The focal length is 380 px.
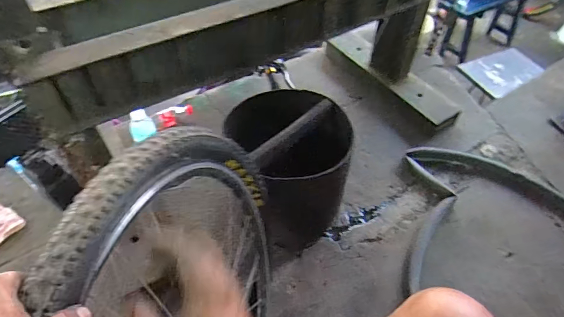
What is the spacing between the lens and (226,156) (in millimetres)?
628

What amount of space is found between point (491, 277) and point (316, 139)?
0.541m

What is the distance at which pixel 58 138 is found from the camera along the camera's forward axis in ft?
2.317

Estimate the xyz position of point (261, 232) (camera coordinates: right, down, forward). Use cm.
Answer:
(-4.3, 15.6, 80.2)

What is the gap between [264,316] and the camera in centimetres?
81.1

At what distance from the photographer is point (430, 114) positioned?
125.2cm

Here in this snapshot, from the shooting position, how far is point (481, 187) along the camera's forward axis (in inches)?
39.99

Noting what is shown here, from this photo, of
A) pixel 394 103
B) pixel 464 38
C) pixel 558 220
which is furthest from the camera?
pixel 464 38

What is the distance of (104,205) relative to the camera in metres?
0.353

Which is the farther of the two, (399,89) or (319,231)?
(399,89)

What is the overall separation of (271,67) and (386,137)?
44.2 centimetres

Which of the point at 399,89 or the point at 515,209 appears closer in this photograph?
the point at 515,209

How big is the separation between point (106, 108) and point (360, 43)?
96.3cm

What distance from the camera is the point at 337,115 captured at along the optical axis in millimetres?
882

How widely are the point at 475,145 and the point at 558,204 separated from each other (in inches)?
11.91

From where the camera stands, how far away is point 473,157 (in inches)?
44.13

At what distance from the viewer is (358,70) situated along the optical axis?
1.417 m

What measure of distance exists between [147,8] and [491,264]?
98.9 centimetres

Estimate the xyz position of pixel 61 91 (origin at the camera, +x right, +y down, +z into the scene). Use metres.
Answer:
(-0.366, -0.112, 0.642)

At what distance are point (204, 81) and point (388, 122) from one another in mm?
810

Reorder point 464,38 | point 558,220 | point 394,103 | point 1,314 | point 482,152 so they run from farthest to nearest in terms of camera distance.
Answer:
point 464,38 → point 394,103 → point 482,152 → point 558,220 → point 1,314

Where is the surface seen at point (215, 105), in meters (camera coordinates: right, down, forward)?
(-0.234, -0.190, 1.360)

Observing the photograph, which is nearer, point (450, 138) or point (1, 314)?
point (1, 314)
